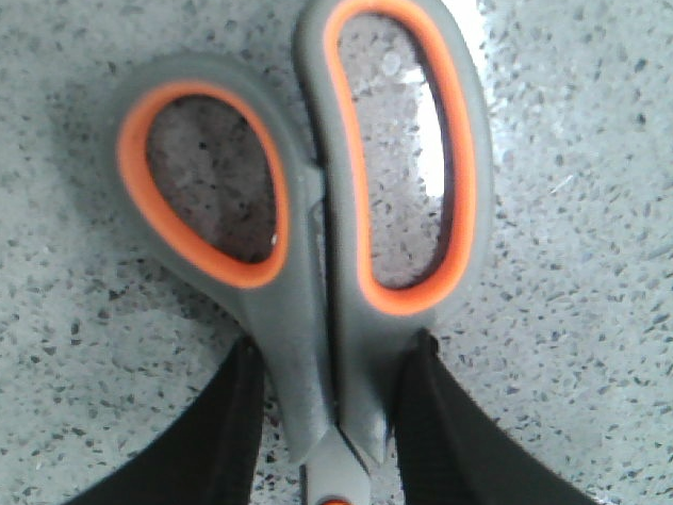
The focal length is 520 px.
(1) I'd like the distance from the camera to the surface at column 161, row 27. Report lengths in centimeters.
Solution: About 10.7cm.
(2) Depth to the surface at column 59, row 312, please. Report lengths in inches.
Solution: Roughly 4.9in from the viewpoint.
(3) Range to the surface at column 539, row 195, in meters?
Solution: It's roughly 0.117m from the lens.
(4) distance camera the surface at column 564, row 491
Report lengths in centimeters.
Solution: 6.5cm from the camera.
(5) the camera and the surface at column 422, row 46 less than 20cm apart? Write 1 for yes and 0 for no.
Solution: 1
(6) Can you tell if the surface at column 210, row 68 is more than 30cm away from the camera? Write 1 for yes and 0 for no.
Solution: 0
